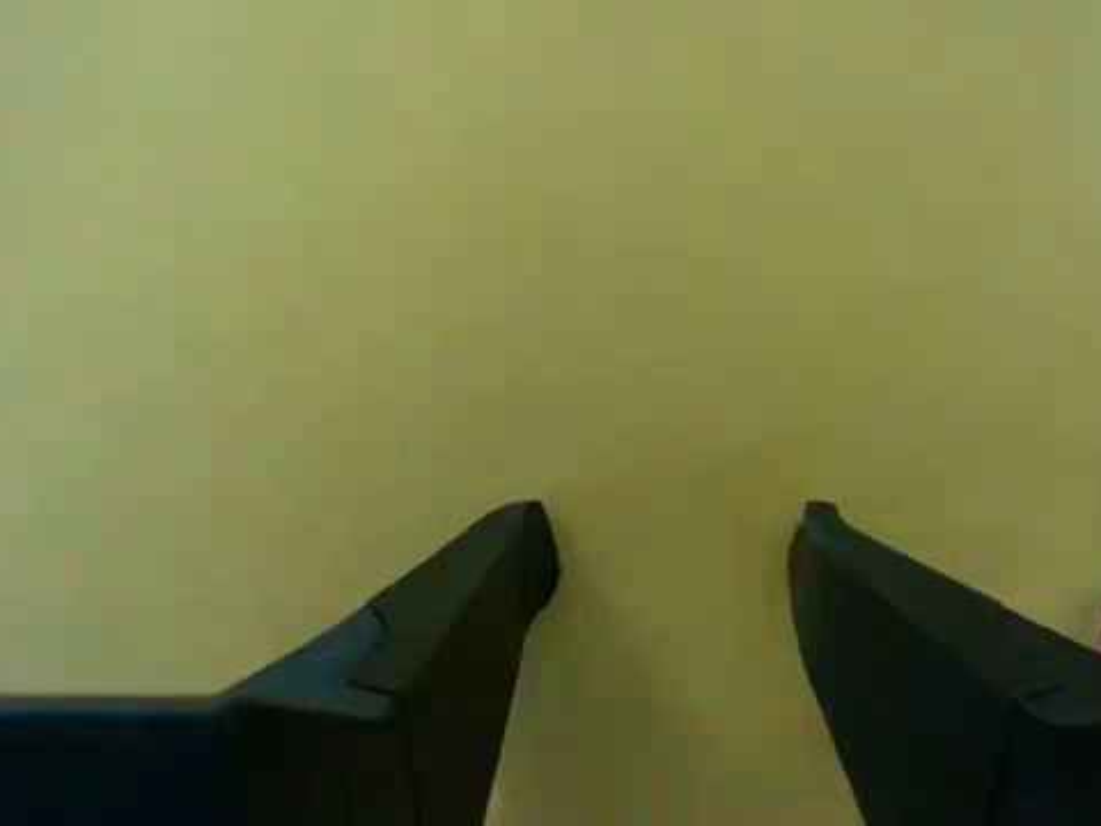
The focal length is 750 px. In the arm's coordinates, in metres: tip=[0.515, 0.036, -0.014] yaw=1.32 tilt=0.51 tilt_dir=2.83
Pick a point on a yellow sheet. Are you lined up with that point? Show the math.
Yellow sheet: at (673, 437)
Going straight down, the gripper lands at: (648, 549)
Error right in the image ≈ 0.004 m
Error up in the image ≈ 0.017 m
Image right, in the arm's axes = (cos(yaw), sin(yaw)) = (cos(1.32), sin(1.32)) = (0.248, 0.969)
Image up, in the arm's axes = (-sin(yaw), cos(yaw)) = (-0.969, 0.248)
Move = error right × image right + error up × image up = 0.004 × (0.248, 0.969) + 0.017 × (-0.969, 0.248) = (-0.015, 0.008) m
New position = tip + move = (0.515, 0.036) + (-0.015, 0.008) = (0.500, 0.044) m
Length of the move = √((-0.015)² + 0.008²) = 0.017 m
Lined up (within 0.02 m)? 0.017 < 0.02, so yes
